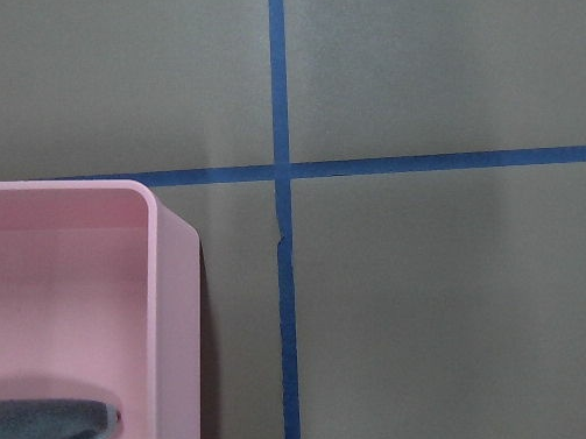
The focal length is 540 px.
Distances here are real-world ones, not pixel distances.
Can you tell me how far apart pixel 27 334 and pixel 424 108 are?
297mm

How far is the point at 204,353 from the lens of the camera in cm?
34.6

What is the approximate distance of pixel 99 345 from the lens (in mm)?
351

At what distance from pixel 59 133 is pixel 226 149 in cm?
11.5

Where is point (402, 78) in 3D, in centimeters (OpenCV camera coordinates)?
(7.2, -9.2, 35.3)

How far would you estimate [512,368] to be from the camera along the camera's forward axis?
32.6cm

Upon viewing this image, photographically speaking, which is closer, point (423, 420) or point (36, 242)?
point (423, 420)

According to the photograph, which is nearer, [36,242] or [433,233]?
[433,233]

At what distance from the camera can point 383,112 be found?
1.154ft

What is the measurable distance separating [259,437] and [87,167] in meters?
0.210

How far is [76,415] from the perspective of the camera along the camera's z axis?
32.4 cm

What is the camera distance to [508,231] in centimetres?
33.5

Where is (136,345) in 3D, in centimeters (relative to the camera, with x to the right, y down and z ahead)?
(-10.0, 8.1, 34.8)

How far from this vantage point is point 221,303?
0.348 m

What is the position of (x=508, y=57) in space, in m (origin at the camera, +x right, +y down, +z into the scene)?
(0.140, -0.105, 0.348)

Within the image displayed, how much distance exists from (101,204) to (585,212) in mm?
288

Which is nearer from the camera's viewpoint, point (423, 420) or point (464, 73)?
point (423, 420)

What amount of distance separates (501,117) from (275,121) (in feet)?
0.481

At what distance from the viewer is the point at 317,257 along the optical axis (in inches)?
13.61

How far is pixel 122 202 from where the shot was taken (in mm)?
284

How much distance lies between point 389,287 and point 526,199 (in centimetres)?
10.3
